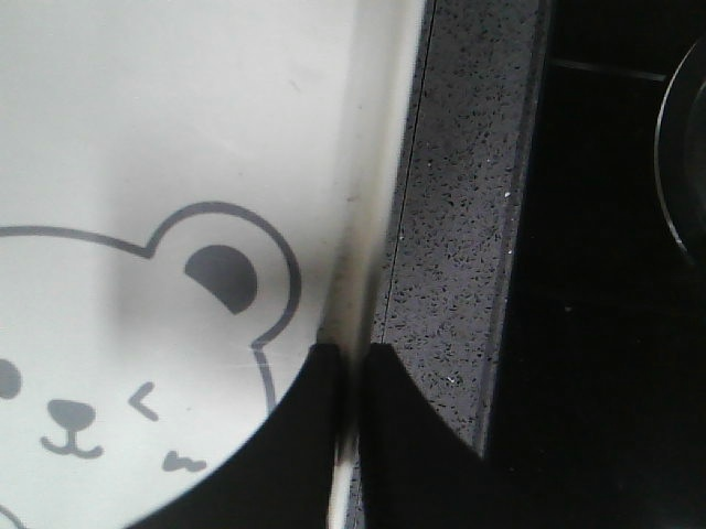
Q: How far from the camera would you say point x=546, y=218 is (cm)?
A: Roughly 27.9 cm
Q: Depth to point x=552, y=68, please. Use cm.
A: Roughly 28.5 cm
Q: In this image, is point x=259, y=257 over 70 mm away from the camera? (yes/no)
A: Yes
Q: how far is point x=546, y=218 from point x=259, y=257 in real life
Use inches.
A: Roughly 7.3 in
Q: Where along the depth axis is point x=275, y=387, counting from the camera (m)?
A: Roughly 0.147 m
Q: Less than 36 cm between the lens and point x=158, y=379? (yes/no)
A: Yes
